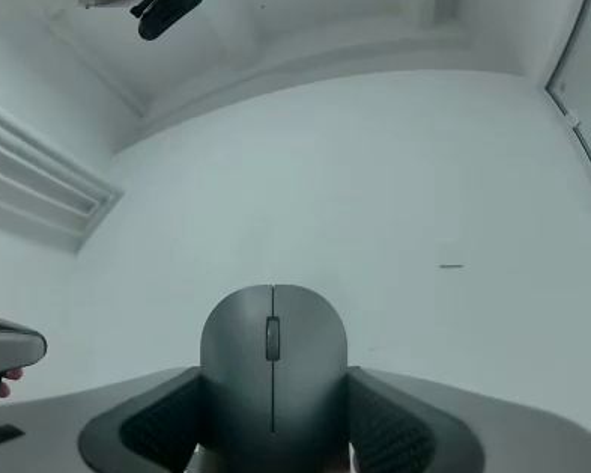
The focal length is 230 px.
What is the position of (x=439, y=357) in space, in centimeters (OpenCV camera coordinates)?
(47.0, 37.2, 61.4)

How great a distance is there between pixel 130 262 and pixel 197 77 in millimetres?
1725

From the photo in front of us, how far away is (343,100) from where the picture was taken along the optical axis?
1.067 meters

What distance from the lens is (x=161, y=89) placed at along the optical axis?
177.0 cm

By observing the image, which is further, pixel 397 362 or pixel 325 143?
pixel 325 143

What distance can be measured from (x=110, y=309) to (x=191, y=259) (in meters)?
0.648

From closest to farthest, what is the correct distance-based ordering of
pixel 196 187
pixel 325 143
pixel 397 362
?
pixel 397 362 → pixel 325 143 → pixel 196 187

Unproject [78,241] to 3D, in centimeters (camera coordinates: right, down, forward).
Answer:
(-164.2, 0.4, 129.8)

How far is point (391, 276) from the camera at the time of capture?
74.7 cm

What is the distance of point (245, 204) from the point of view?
0.996 metres

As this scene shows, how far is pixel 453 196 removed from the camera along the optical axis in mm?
775

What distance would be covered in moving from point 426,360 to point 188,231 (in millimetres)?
1104

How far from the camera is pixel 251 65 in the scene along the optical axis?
1.598 m

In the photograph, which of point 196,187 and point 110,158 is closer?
point 196,187

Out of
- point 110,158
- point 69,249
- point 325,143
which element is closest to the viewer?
point 325,143

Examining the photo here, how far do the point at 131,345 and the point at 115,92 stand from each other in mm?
2122

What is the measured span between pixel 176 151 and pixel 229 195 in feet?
1.920

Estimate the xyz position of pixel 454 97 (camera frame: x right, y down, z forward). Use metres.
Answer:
(0.771, -0.672, 0.914)

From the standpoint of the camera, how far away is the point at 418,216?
789 mm

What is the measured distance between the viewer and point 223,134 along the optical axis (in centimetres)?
119.2

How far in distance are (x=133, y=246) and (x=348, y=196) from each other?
1.161 metres

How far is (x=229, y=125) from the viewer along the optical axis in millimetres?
1208

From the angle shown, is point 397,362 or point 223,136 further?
point 223,136
